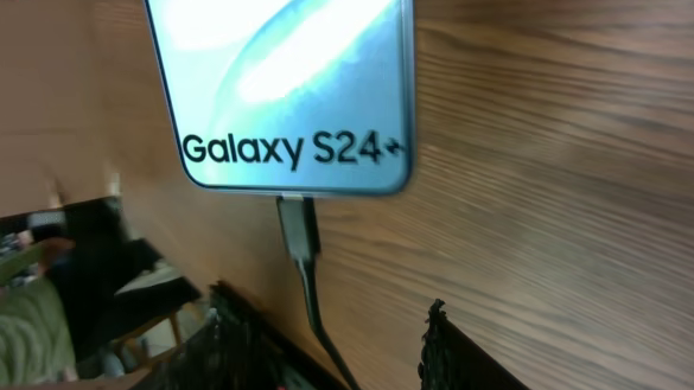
> Could you estimate how much farther the spot at pixel (115, 155) is from the camera than the spot at pixel (298, 304)? Tell me briefly.
My estimate is 12.6 inches.
> If I'm looking through this camera, how far away is the spot at pixel (491, 259)? Tell me briefly.
About 10.7 inches.
> What's the distance from my viewpoint to the spot at pixel (172, 56)? Tell me briefly.
The camera is 4.1 inches from the spot at pixel (172, 56).
